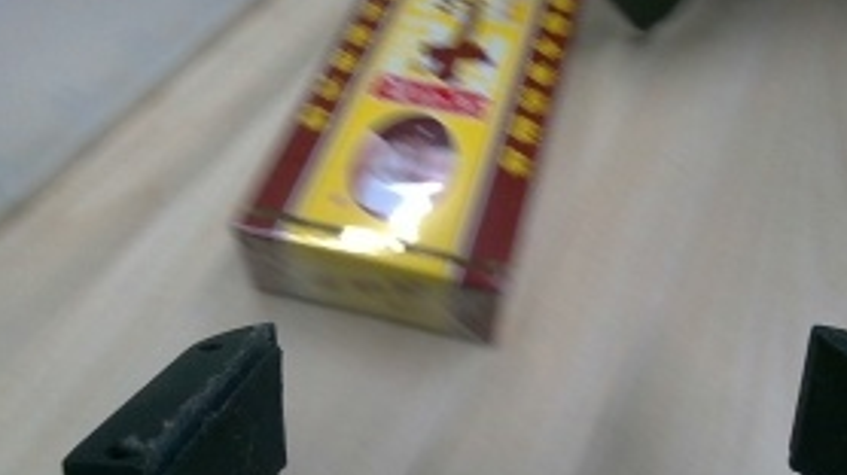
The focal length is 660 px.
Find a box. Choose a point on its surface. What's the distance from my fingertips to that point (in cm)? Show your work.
Where the fingertips would meet: pixel (537, 364), depth ≈ 11.4 cm
Box: pixel (379, 220), depth ≈ 13.9 cm
Forward = object depth - fingertip depth = 13.9 - 11.4 = 2.5 cm
Right of the fingertips ≈ -3.1 cm
Down from the fingertips ≈ -2.8 cm
Straight-line distance = √(forward² + right² + down²) = √(2.5² + (-3.1)² + (-2.8)²) = 4.9 cm
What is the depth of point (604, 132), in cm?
19.2
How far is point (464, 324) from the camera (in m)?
0.148
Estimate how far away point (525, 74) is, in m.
0.166
